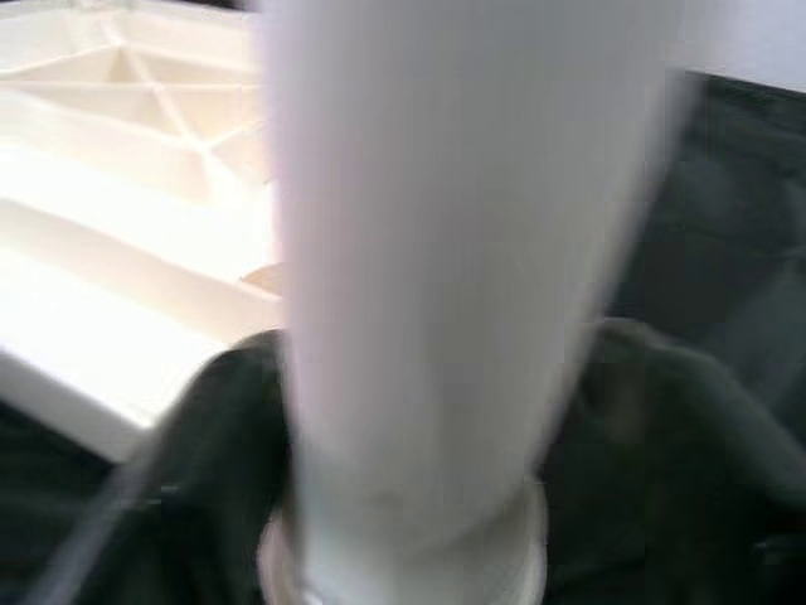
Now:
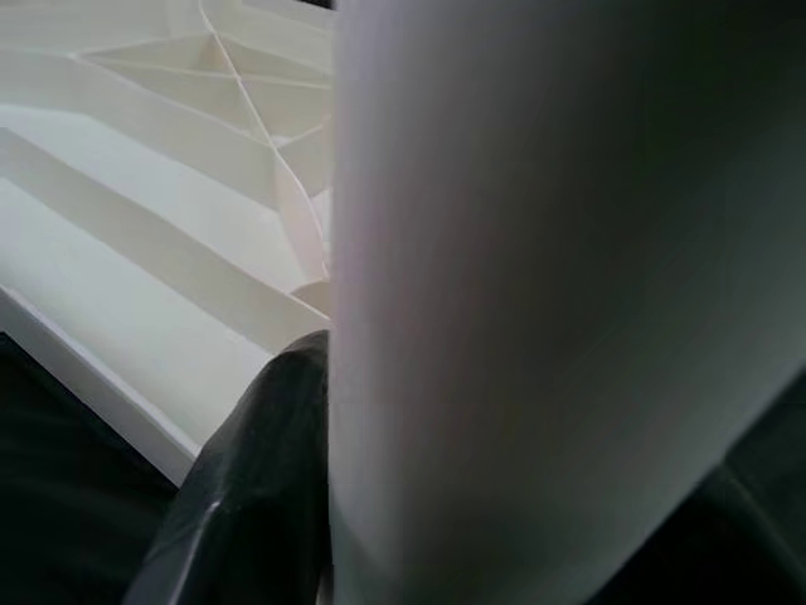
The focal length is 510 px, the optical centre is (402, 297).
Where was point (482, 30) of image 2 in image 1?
out of view
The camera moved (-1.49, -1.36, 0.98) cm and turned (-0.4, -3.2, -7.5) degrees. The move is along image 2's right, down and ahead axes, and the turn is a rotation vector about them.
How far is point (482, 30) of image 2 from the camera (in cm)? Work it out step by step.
In image 1: out of view, so can't triangulate
Depth by eye ≈ 4.2 cm
